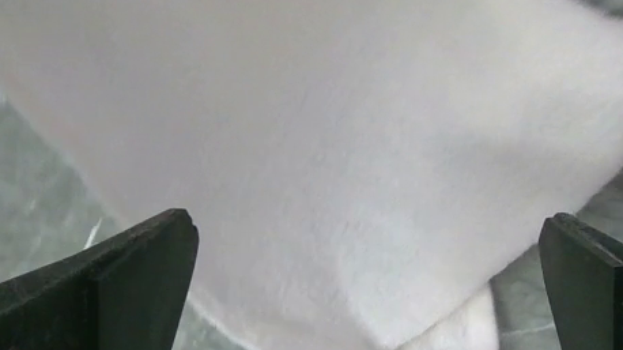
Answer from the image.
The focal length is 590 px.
### How far away from the viewer does the towel @ (291, 67) sit? Tell me briefly.
Relative to the camera, the towel @ (291, 67) sits at a depth of 31.9 centimetres.

### In image terms, is the towel @ (291, 67) left of the end effector? Return a boolean.
true

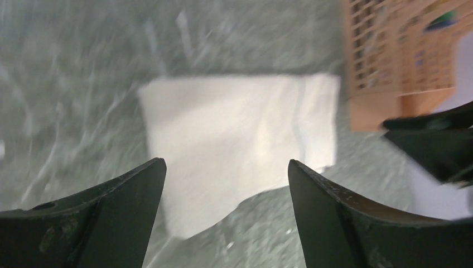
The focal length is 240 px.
### How far away from the viewer does the towel @ (232, 125) sit? Tell me briefly.
Relative to the camera, the towel @ (232, 125) sits at a depth of 31.2 centimetres.

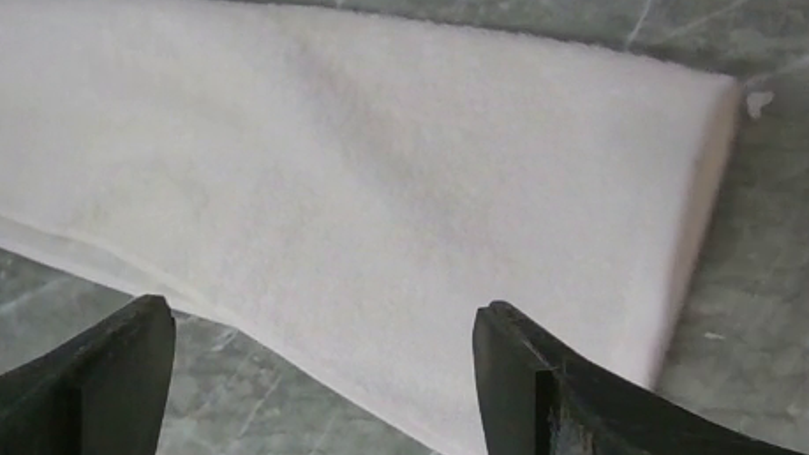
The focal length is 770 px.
### How far away from the viewer does the towel @ (330, 171) sit? Tell me briefly.
Relative to the camera, the towel @ (330, 171) sits at a depth of 34.2 centimetres.

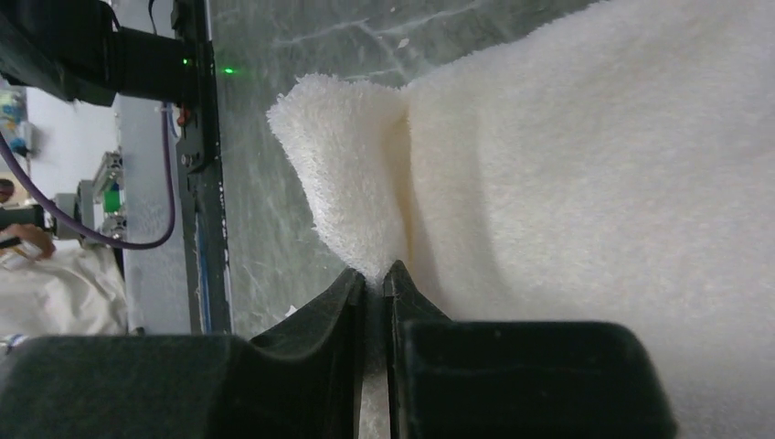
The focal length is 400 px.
### How far away from the viewer does the towel @ (556, 174) sit? Tell me briefly.
Relative to the camera, the towel @ (556, 174) sits at a depth of 11.6 centimetres.

